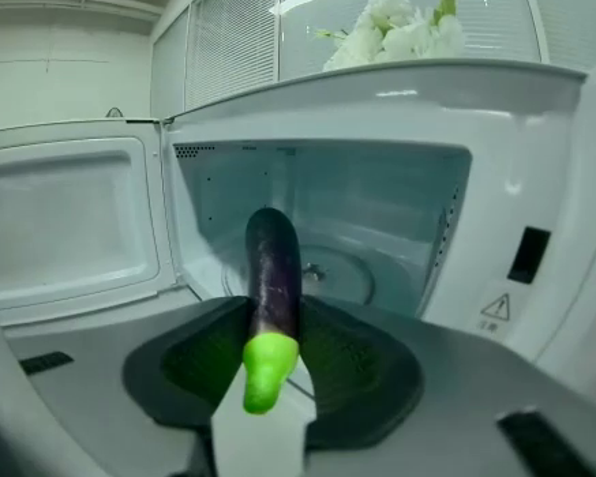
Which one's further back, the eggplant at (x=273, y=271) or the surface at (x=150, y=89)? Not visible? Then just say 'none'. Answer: surface at (x=150, y=89)
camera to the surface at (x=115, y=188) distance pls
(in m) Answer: 0.188
